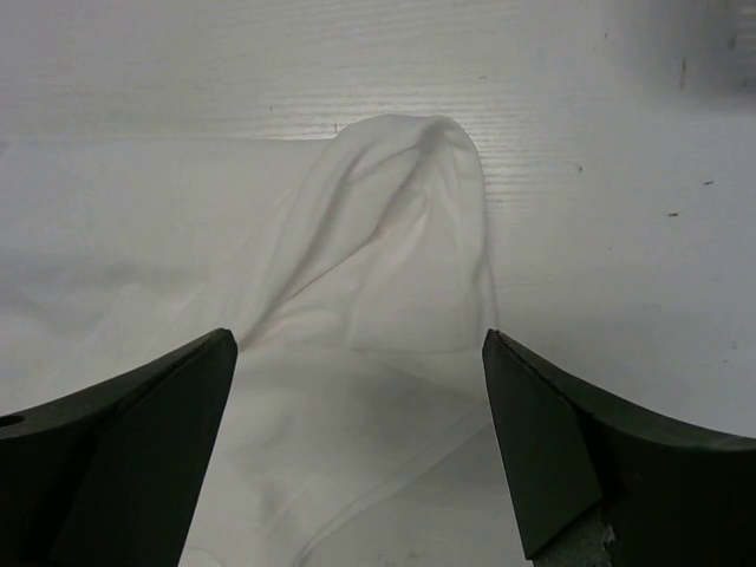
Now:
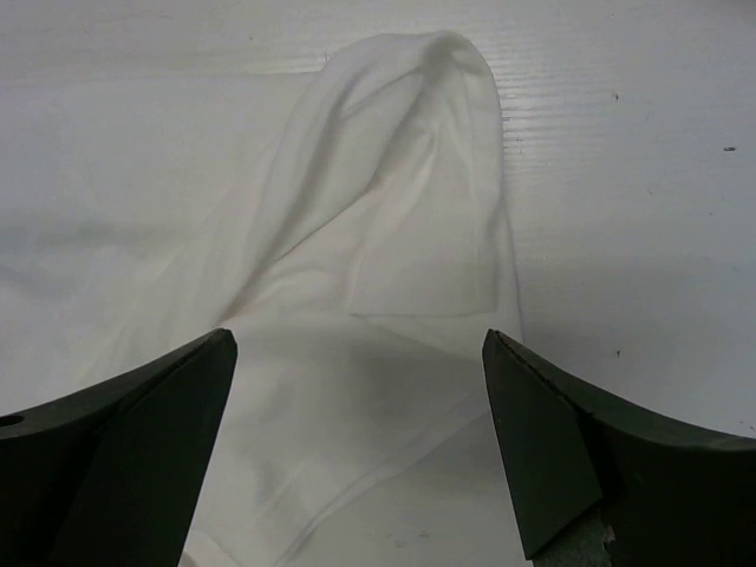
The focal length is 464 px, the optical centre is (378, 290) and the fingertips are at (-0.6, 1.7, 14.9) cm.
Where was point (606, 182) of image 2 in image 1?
[573, 238]
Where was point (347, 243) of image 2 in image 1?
[350, 287]
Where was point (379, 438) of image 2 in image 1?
[375, 462]
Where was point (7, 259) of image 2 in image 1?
[32, 292]
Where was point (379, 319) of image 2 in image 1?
[377, 354]
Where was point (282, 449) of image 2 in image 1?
[284, 472]
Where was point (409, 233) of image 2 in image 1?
[405, 279]
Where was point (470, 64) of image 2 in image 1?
[459, 142]
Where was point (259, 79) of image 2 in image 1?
[277, 144]
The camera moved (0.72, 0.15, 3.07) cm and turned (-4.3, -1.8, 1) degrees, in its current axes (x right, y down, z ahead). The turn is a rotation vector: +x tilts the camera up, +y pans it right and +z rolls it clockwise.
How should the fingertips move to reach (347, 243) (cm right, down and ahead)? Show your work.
Match in image 1: (350, 287)
Lens distortion: small
Corrected for the turn = (350, 287) rotated by (4.3, 1.8, -1) degrees = (364, 252)
Shift in x = 364 - 347 = 17 px
Pixels from centre = 364 - 378 = -14 px
Depth = (focal length · move right - pixels from centre · move ahead) / shift = (464 · 0.72 - (-14) · 3.07) / 17 = (334.08 - (-42.98)) / 17 = 377.06 / 17 = 22.2 cm
Right of the camera = (x - centre x) · depth / focal length = (347 - 378) · 22.2 / 464 = -1.5 cm
Down from the camera = (y - centre y) · depth / focal length = (243 - 290) · 22.2 / 464 = -2.2 cm
From the fingertips = (right, down, depth) - fingertips = (-1.5, -2.2, 22.2) - (-0.6, 1.7, 14.9) = (-0.9, -3.9, 7.3) cm
Between the fingers? no
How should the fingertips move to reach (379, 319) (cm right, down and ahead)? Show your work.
Match in image 1: (377, 354)
Lens distortion: small
Corrected for the turn = (377, 354) rotated by (4.3, 1.8, -1) degrees = (392, 319)
Shift in x = 392 - 379 = 13 px
Pixels from centre = 392 - 378 = 14 px
Depth = (focal length · move right - pixels from centre · move ahead) / shift = (464 · 0.72 - 14 · 3.07) / 13 = (334.08 - 42.98) / 13 = 291.1 / 13 = 22.4 cm
Right of the camera = (x - centre x) · depth / focal length = (379 - 378) · 22.4 / 464 = 0.0 cm
Down from the camera = (y - centre y) · depth / focal length = (319 - 290) · 22.4 / 464 = 1.4 cm
From the fingertips = (right, down, depth) - fingertips = (0.0, 1.4, 22.4) - (-0.6, 1.7, 14.9) = (0.6, -0.3, 7.5) cm
Between the fingers? no
